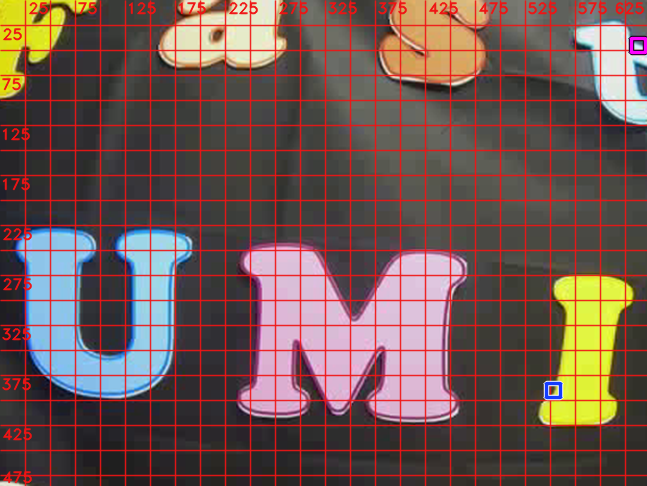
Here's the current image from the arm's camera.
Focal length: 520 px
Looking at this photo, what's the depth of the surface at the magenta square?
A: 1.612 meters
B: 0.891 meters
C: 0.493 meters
B
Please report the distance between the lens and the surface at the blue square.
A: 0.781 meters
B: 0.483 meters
A
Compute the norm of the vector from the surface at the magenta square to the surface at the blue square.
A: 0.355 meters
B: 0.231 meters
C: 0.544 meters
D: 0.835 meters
D
